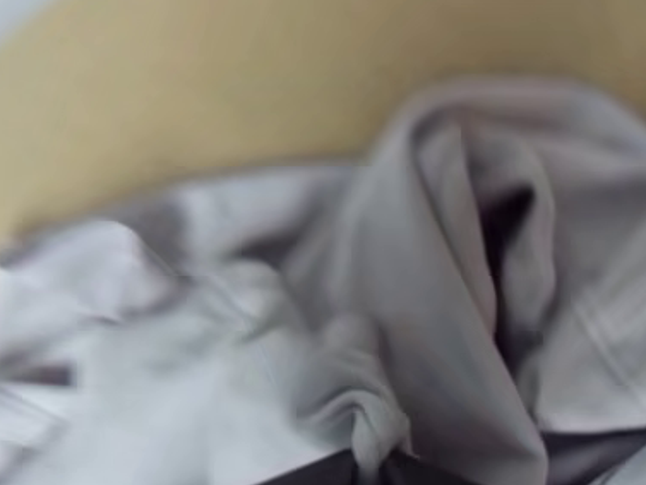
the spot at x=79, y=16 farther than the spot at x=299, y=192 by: 10 cm
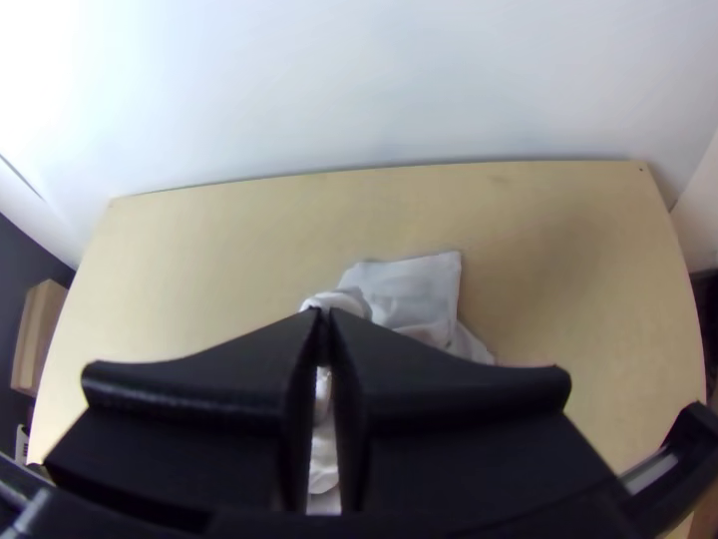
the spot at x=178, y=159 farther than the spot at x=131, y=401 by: 56 cm
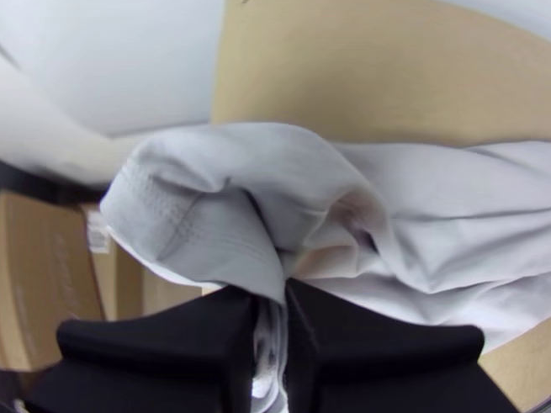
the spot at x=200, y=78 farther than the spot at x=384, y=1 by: 20 cm
